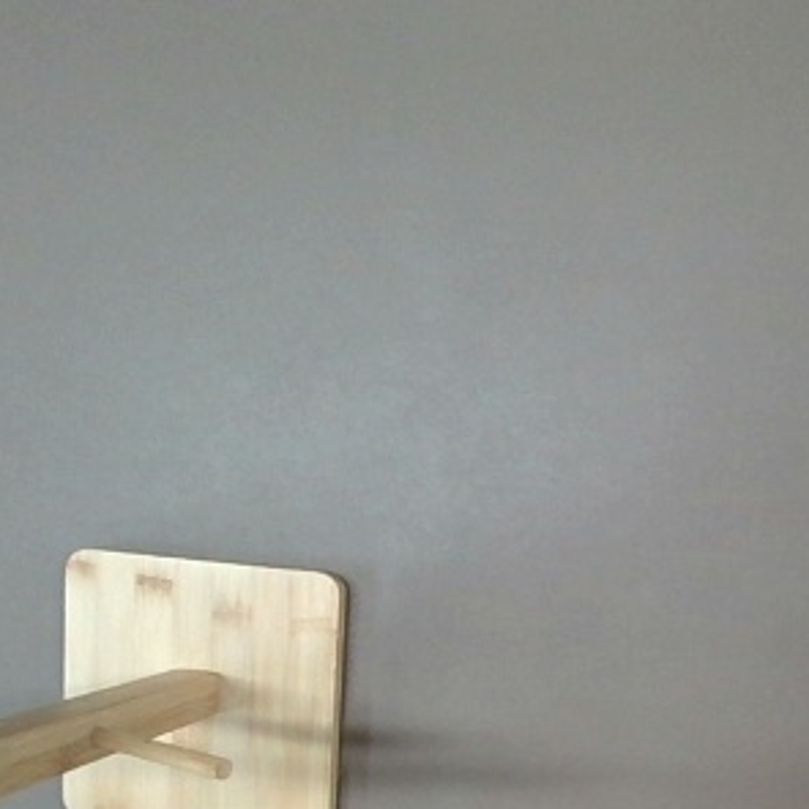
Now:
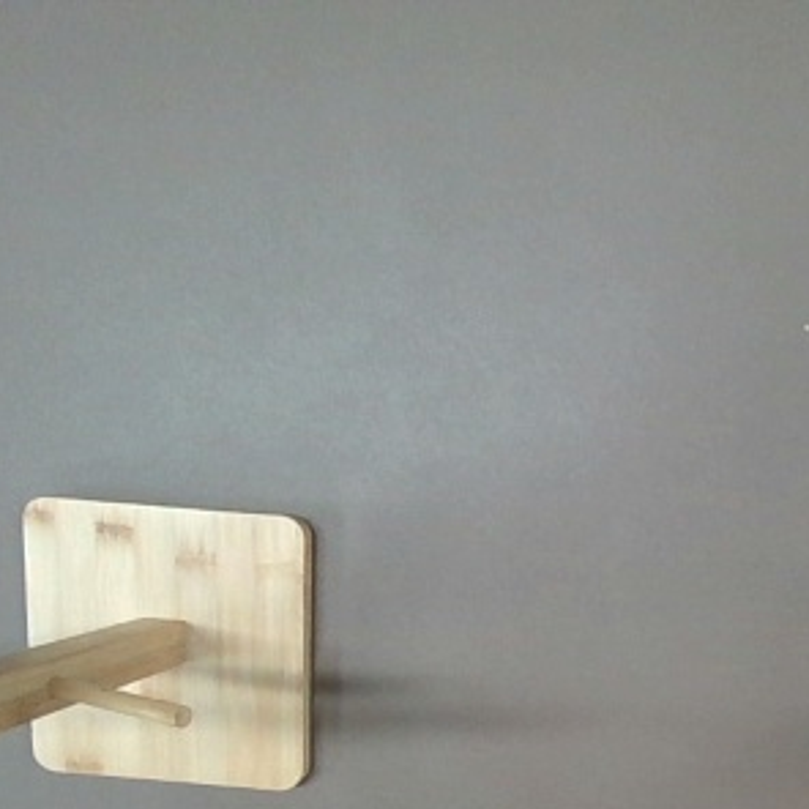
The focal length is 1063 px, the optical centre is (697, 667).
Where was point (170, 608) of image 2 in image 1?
[205, 660]
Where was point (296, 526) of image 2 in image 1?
[332, 582]
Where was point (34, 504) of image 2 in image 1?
[76, 555]
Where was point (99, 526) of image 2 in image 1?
[140, 578]
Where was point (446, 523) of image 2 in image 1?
[478, 582]
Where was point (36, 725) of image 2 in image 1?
[71, 773]
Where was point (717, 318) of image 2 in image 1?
[746, 390]
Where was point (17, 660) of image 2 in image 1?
[61, 709]
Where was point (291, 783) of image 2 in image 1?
out of view
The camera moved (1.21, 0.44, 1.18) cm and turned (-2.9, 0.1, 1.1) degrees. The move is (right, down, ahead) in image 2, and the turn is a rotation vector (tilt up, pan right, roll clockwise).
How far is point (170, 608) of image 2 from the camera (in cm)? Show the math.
In image 1: (205, 660)
Lens distortion: small
With the camera's turn undone = (205, 660) rotated by (2.9, -0.1, -1.1) degrees = (201, 616)
Parallax in x = 201 − 170 = 31 px
Pixels from centre = 201 − 697 = -496 px
Depth = (focal length × move right − pixels from centre × move ahead) ÷ parallax = (1063 × 1.21 − (-496) × 1.18) ÷ 31 = (1286.23 − (-585.28)) ÷ 31 = 1871.51 ÷ 31 = 60.4 cm
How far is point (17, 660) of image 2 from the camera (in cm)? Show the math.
In image 1: (61, 709)
Lens distortion: small
With the camera's turn undone = (61, 709) rotated by (2.9, -0.1, -1.1) degrees = (60, 667)
Parallax in x = 60 − 17 = 43 px
Pixels from centre = 60 − 697 = -637 px
Depth = (focal length × move right − pixels from centre × move ahead) ÷ parallax = (1063 × 1.21 − (-637) × 1.18) ÷ 43 = (1286.23 − (-751.66)) ÷ 43 = 2037.89 ÷ 43 = 47.4 cm
